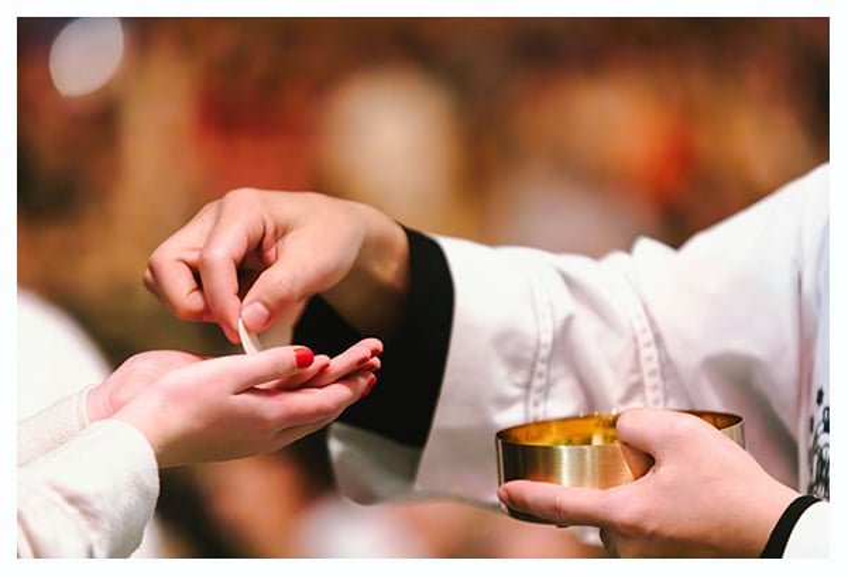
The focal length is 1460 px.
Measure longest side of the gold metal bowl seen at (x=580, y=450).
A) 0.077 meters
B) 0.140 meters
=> B
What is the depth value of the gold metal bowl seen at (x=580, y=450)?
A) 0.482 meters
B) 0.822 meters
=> B
